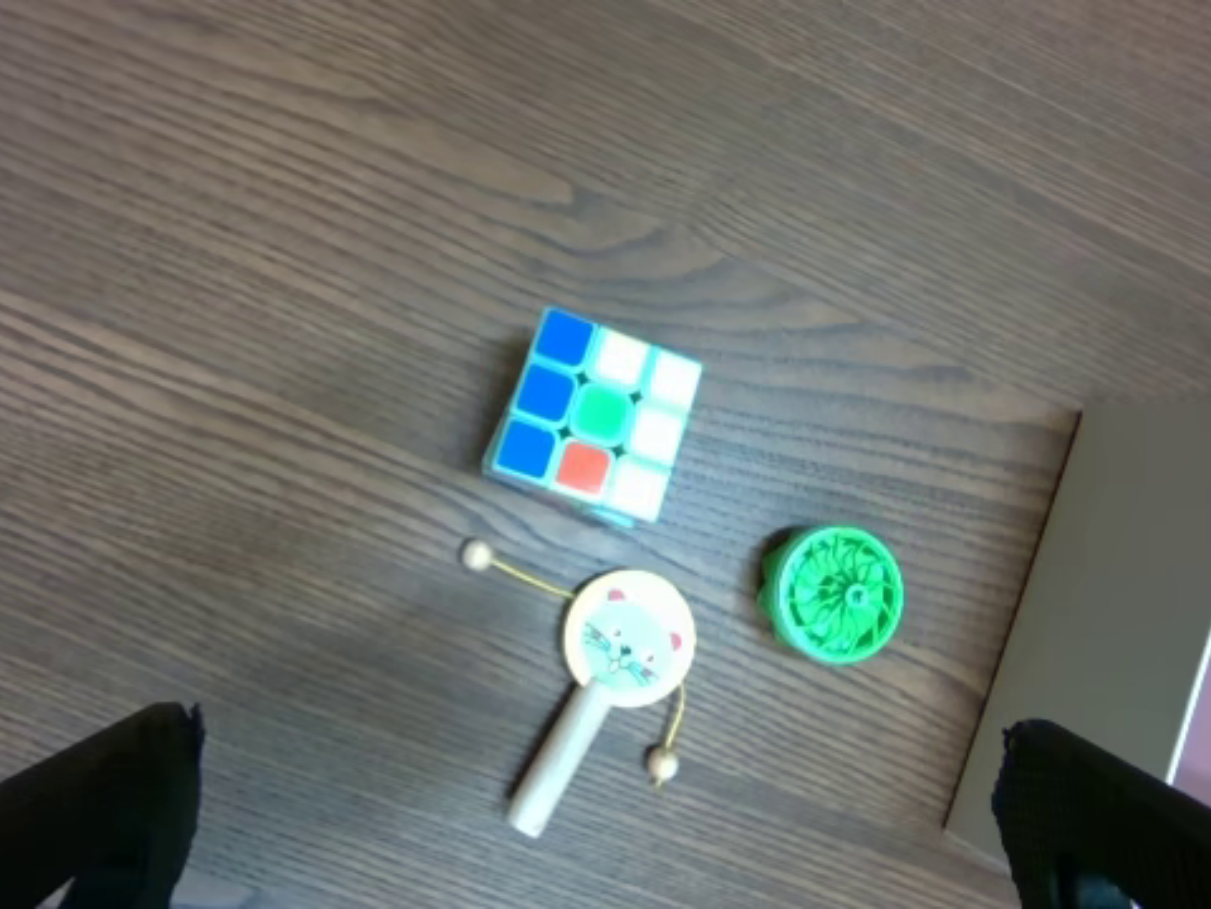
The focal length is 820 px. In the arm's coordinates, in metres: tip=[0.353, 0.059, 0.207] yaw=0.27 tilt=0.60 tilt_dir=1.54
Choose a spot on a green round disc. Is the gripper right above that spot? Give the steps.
Green round disc: at (833, 582)
Where the gripper would land: (487, 608)
Gap right in the picture ≈ 0.128 m
Gap up in the picture ≈ 0.010 m
Picture right, in the arm's axes = (cos(yaw), sin(yaw)) = (cos(0.27), sin(0.27)) = (0.964, 0.267)
Picture up, in the arm's axes = (-sin(yaw), cos(yaw)) = (-0.267, 0.964)
Move = gap right × picture right + gap up × picture up = 0.128 × (0.964, 0.267) + 0.010 × (-0.267, 0.964) = (0.121, 0.044) m
New position = tip + move = (0.353, 0.059) + (0.121, 0.044) = (0.474, 0.103) m
Distance to move = √(0.121² + 0.044²) = 0.129 m
Lined up (within 0.02 m)? 0.129 ≥ 0.02, so no
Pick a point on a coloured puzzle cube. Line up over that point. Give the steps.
Coloured puzzle cube: at (596, 415)
Where the gripper would land: (487, 608)
Gap right in the picture ≈ 0.031 m
Gap up in the picture ≈ 0.065 m
Picture right, in the arm's axes = (cos(yaw), sin(yaw)) = (cos(0.27), sin(0.27)) = (0.964, 0.267)
Picture up, in the arm's axes = (-sin(yaw), cos(yaw)) = (-0.267, 0.964)
Move = gap right × picture right + gap up × picture up = 0.031 × (0.964, 0.267) + 0.065 × (-0.267, 0.964) = (0.013, 0.071) m
New position = tip + move = (0.353, 0.059) + (0.013, 0.071) = (0.366, 0.130) m
Distance to move = √(0.013² + 0.071²) = 0.072 m
Lined up already (within 0.02 m)? 0.072 ≥ 0.02, so no
